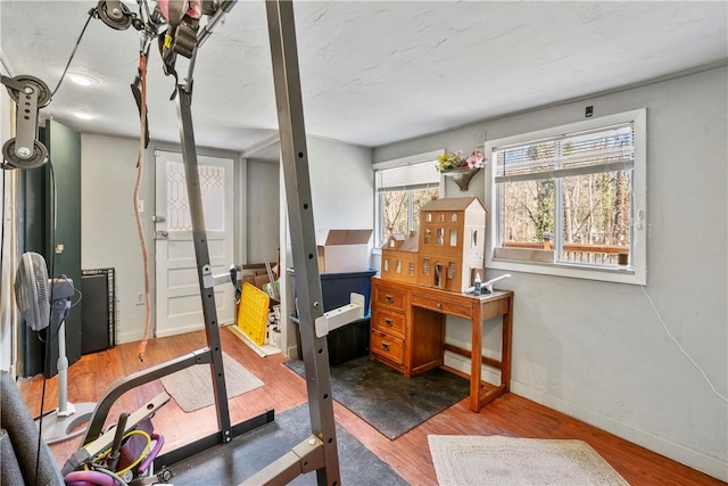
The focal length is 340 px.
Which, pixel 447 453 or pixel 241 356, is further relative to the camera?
pixel 241 356

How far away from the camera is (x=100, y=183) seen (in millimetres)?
3432

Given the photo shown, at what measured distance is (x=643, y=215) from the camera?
79.5 inches

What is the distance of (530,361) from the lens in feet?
8.41

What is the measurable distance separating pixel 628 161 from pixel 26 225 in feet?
14.3

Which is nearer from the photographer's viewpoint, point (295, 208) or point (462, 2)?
point (295, 208)

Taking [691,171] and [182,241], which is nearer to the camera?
[691,171]

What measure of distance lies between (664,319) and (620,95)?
4.55 feet

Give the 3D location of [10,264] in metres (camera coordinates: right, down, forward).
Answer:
(-2.12, 0.13, 2.02)

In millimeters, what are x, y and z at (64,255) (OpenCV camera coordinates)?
(-2617, 109, 2930)

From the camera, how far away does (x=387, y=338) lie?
308cm

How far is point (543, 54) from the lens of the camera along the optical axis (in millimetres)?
1698

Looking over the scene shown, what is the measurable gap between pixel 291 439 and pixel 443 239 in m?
1.74

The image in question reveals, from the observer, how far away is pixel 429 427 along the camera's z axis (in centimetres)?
220

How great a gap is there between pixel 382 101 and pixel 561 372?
2321mm

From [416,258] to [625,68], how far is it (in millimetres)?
1792

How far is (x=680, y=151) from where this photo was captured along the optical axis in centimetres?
189

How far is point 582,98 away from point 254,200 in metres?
3.74

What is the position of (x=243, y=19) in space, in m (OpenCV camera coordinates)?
(-0.52, -0.96, 1.45)

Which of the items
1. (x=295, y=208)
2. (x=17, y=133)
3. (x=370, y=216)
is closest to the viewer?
(x=295, y=208)

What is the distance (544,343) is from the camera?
248 centimetres

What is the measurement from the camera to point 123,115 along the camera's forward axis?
279 centimetres

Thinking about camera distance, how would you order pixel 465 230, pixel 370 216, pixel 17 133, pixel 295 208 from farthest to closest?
pixel 370 216 > pixel 465 230 > pixel 17 133 > pixel 295 208
